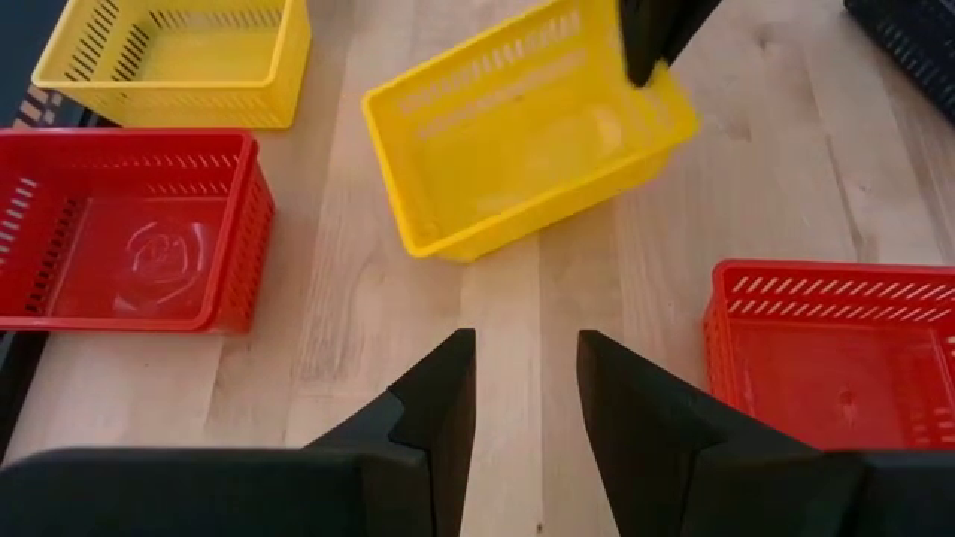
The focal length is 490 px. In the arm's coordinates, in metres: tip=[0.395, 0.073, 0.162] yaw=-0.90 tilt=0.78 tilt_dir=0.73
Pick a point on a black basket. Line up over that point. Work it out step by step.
Black basket: at (910, 24)
Spot straight below the gripper: (518, 437)
Error right in the image ≈ 0.257 m
Error up in the image ≈ 0.245 m
Image right, in the arm's axes = (cos(yaw), sin(yaw)) = (cos(-0.90), sin(-0.90)) = (0.622, -0.783)
Image up, in the arm's axes = (-sin(yaw), cos(yaw)) = (0.783, 0.622)
Move = error right · image right + error up · image up = 0.257 · (0.622, -0.783) + 0.245 · (0.783, 0.622) = (0.352, -0.049) m
Goal = tip + move = (0.395, 0.073) + (0.352, -0.049) = (0.747, 0.024) m
Distance to move = √(0.352² + (-0.049)²) = 0.355 m
Already lined up (within 0.02 m)? 0.355 ≥ 0.02, so no
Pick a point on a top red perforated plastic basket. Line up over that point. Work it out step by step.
Top red perforated plastic basket: at (138, 209)
Spot straight below the gripper: (518, 437)
Error right in the image ≈ -0.240 m
Error up in the image ≈ 0.137 m
Image right, in the arm's axes = (cos(yaw), sin(yaw)) = (cos(-0.90), sin(-0.90)) = (0.622, -0.783)
Image up, in the arm's axes = (-sin(yaw), cos(yaw)) = (0.783, 0.622)
Move = error right · image right + error up · image up = -0.240 · (0.622, -0.783) + 0.137 · (0.783, 0.622) = (-0.042, 0.273) m
Goal = tip + move = (0.395, 0.073) + (-0.042, 0.273) = (0.353, 0.346) m
Distance to move = √((-0.042)² + 0.273²) = 0.276 m
Already lined up (within 0.02 m)? 0.276 ≥ 0.02, so no
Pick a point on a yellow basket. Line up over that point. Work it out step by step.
Yellow basket: at (515, 127)
Spot straight below the gripper: (518, 437)
Error right in the image ≈ 0.003 m
Error up in the image ≈ 0.176 m
Image right, in the arm's axes = (cos(yaw), sin(yaw)) = (cos(-0.90), sin(-0.90)) = (0.622, -0.783)
Image up, in the arm's axes = (-sin(yaw), cos(yaw)) = (0.783, 0.622)
Move = error right · image right + error up · image up = 0.003 · (0.622, -0.783) + 0.176 · (0.783, 0.622) = (0.140, 0.107) m
Goal = tip + move = (0.395, 0.073) + (0.140, 0.107) = (0.535, 0.180) m
Distance to move = √(0.140² + 0.107²) = 0.176 m
Already lined up (within 0.02 m)? 0.176 ≥ 0.02, so no
